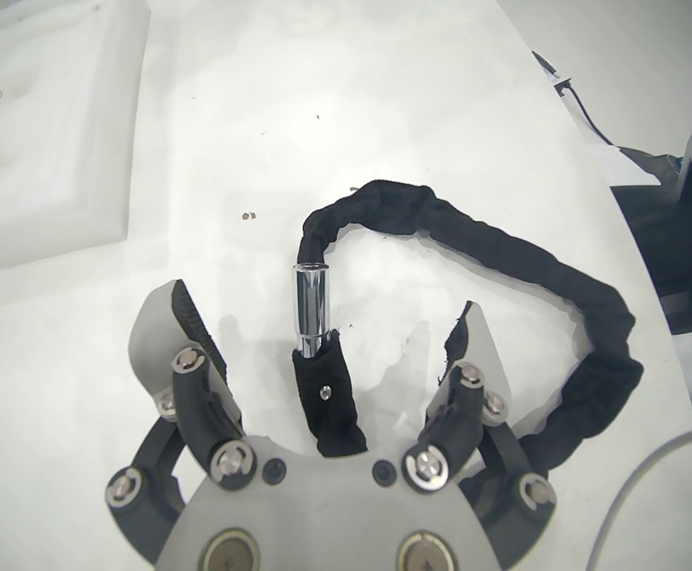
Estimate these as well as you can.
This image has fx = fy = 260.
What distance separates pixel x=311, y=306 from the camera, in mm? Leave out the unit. 122
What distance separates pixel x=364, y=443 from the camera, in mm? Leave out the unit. 134
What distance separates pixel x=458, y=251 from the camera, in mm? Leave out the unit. 174
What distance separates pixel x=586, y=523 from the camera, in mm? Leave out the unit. 128
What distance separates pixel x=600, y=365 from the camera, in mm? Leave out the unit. 140
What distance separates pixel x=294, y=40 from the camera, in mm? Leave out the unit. 236
